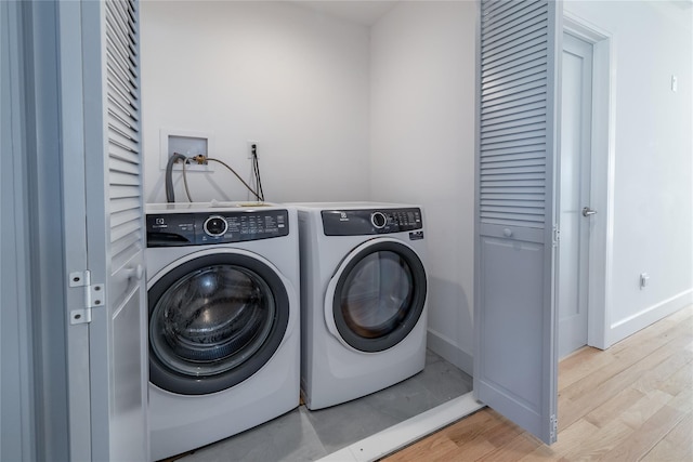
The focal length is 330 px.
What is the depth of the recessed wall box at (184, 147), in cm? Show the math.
Opposite edges: (159, 150), (208, 150)
Actual size ~ 29.6 cm
Size in pixels = 208 - 159 = 49 px
Distance = focal length * actual size / size in pixels = 330 * 29.6 / 49 = 199.3 cm
